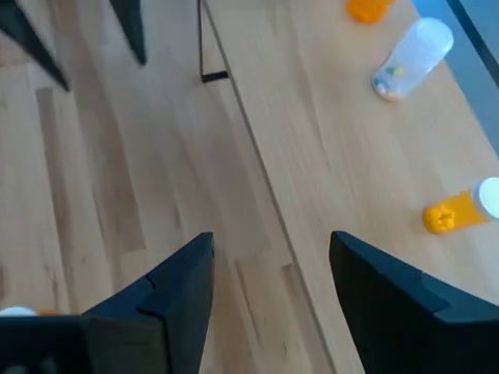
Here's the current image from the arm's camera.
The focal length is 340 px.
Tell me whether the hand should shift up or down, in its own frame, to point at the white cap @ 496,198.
down
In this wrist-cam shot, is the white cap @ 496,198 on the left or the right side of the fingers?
right
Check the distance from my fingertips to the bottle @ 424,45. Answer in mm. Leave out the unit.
215
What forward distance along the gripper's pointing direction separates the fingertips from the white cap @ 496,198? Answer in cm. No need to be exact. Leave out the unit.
9
